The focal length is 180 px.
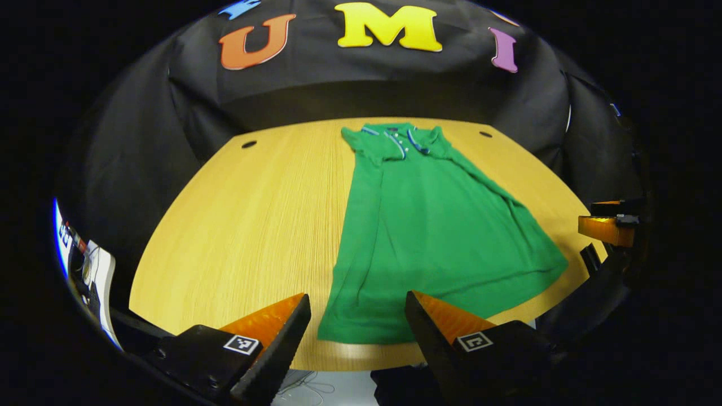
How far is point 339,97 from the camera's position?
0.501m

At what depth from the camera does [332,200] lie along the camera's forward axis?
30.7 centimetres

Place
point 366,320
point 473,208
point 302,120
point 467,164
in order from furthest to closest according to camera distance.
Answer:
point 302,120, point 467,164, point 473,208, point 366,320

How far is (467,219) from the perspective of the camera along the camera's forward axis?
255mm

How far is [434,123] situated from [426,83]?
0.589ft

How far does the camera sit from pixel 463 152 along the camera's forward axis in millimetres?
401

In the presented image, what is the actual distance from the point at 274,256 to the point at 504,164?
0.582 meters

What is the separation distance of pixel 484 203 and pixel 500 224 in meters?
0.055

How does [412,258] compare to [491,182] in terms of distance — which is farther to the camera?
[491,182]

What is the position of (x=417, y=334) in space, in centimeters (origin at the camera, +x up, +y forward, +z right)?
(-9.8, 8.8, 3.9)

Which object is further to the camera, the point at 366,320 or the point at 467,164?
the point at 467,164

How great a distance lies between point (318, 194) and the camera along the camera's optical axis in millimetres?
318

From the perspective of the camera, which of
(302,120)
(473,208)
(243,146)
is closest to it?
(473,208)

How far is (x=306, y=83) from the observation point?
44.2 centimetres

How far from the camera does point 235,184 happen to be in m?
0.349

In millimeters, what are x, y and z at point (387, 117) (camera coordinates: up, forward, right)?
(367, 577, 100)

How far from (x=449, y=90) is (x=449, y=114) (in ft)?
0.375

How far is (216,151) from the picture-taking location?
0.561 m

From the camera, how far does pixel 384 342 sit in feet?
0.476

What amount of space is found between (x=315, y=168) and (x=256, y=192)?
13.9cm

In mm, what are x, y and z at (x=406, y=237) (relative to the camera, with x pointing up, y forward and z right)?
(-50, 248, 67)

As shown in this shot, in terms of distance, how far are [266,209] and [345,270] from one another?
7.46 inches

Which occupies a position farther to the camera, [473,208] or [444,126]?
[444,126]
